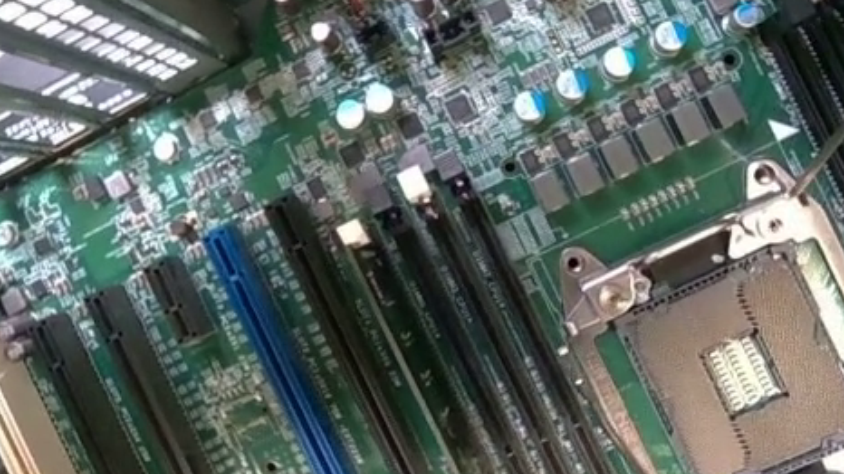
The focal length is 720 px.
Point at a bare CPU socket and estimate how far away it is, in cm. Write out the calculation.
Pixel: (745, 380)
Endpoints: (699, 281), (789, 471)
Span in pixels = √((789 - 699)² + (471 - 281)²) = 210 px
Actual span ≈ 5.8 cm
Distance = focal length · actual span / span in pixels = 720 · 5.8 / 210 = 19.9 cm
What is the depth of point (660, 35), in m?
0.188
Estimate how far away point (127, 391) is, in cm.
21.8
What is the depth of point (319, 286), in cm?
19.9
